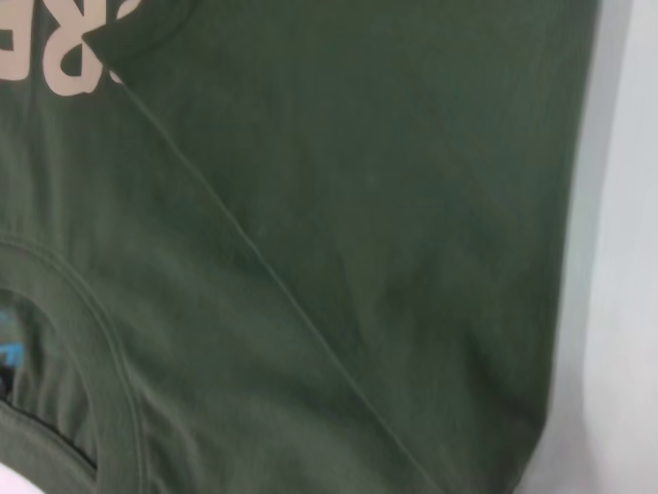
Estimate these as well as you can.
Is the bench at <618, 310> nearer than 40 cm to the camera or not? Answer yes or no.

Yes.

Which has the larger distance to the camera, the surface at <45, 223> or the surface at <258, 186>?

The surface at <45, 223> is farther.

How far into the scene is the surface at <221, 350>, counting from the camera? [cm]

Close to 23.3 cm.

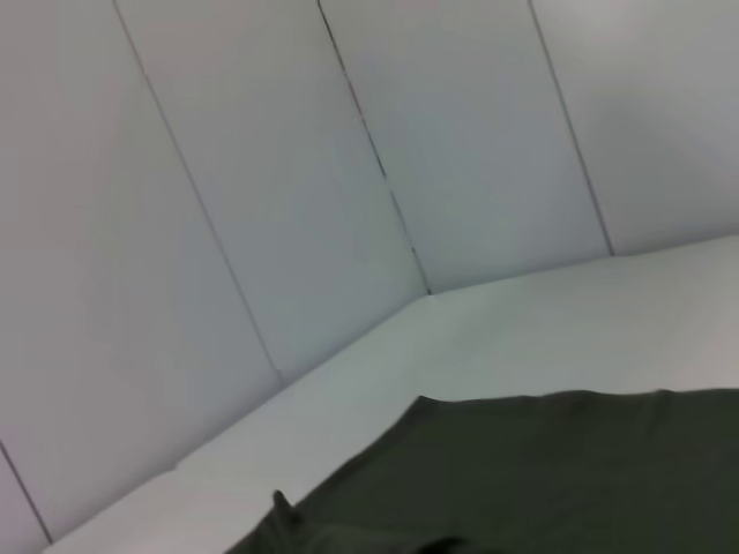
Is the shirt at <554, 472> nearer than 110 cm to the camera or not? Answer yes or no.

Yes.

Which has the larger distance to the camera, the surface at <295, 91> or the surface at <199, 466>?

The surface at <295, 91> is farther.

How far into the scene is the surface at <679, 53>, counting from the camera? [cm]

Close to 87.3 cm.

